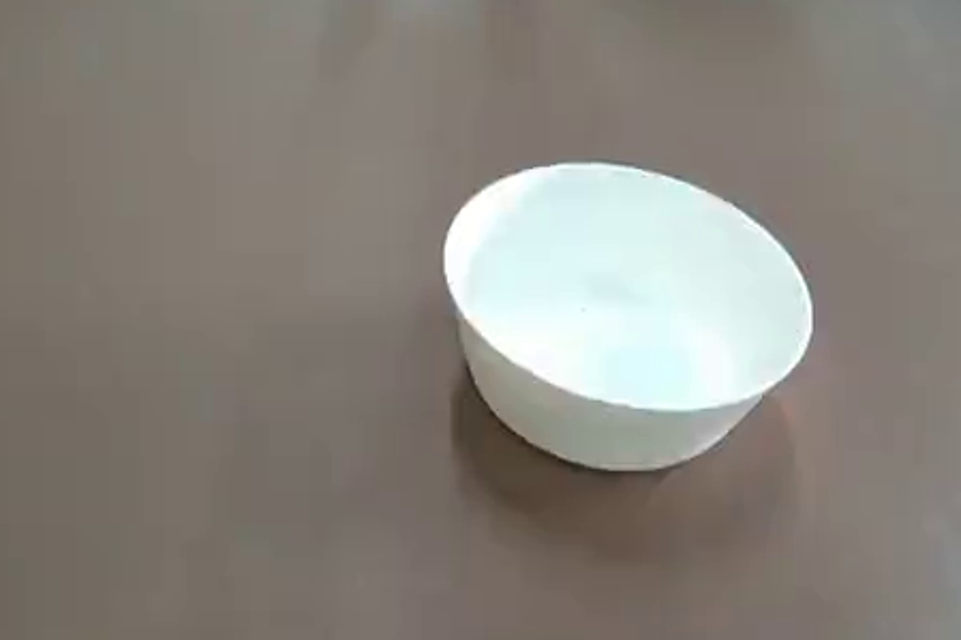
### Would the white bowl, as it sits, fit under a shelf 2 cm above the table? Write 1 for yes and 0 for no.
0

